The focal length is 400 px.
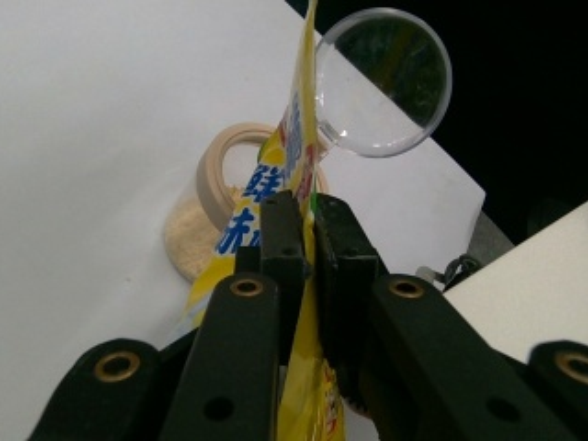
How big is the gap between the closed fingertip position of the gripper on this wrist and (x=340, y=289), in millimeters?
33

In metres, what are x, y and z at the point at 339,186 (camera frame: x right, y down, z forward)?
(0.042, -0.032, 0.386)

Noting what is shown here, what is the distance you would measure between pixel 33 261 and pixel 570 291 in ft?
0.844

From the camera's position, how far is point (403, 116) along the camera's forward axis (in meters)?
0.229

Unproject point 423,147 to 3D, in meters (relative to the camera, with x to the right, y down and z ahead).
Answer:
(0.152, -0.086, 0.486)

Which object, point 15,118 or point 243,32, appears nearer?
point 15,118

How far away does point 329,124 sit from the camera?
0.796ft

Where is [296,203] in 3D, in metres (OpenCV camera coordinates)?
(0.001, -0.005, 0.113)

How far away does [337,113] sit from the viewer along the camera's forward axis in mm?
240

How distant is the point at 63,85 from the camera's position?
0.283 meters

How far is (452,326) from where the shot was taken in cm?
6.6

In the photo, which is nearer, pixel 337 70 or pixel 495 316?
pixel 495 316

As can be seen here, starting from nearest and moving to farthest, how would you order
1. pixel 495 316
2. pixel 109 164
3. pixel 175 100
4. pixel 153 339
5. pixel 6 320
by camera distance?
pixel 495 316, pixel 6 320, pixel 153 339, pixel 109 164, pixel 175 100

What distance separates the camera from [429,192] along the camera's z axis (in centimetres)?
45.4

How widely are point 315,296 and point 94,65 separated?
30.6cm

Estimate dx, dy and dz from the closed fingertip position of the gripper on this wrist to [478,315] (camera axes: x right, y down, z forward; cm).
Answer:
(5.1, 2.0, 0.3)

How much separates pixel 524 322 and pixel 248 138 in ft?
0.551

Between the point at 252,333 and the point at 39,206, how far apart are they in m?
0.238

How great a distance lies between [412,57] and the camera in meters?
0.213

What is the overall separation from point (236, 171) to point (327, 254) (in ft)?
0.517

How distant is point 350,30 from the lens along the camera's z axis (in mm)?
214

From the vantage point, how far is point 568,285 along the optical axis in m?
0.119

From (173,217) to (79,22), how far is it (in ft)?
0.622

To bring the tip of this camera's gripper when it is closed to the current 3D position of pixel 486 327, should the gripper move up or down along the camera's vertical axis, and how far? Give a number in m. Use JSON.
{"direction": "down", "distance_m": 0.023}

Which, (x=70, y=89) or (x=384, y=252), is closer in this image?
(x=70, y=89)

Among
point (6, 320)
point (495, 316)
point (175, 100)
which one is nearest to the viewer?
point (495, 316)

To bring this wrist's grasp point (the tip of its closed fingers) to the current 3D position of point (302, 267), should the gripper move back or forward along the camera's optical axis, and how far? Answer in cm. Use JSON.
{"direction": "back", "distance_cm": 3.1}
